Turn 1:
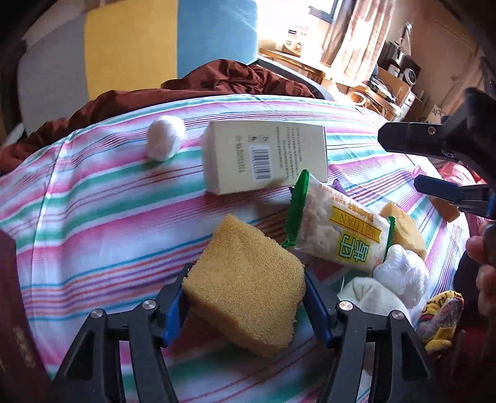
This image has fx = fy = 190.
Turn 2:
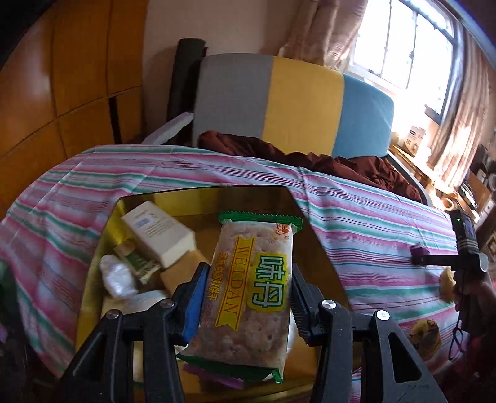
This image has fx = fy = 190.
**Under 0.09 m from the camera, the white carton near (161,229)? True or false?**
False

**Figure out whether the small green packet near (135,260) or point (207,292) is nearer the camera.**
Point (207,292)

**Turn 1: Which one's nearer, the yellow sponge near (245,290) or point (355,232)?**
The yellow sponge near (245,290)

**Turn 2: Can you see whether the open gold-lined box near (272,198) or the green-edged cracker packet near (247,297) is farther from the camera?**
The open gold-lined box

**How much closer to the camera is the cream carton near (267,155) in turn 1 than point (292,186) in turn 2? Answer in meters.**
0.267 m

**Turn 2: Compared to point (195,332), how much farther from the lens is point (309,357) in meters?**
Around 0.089 m

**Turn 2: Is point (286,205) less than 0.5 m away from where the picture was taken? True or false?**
True

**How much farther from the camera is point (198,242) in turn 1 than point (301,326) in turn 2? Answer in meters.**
0.066 m

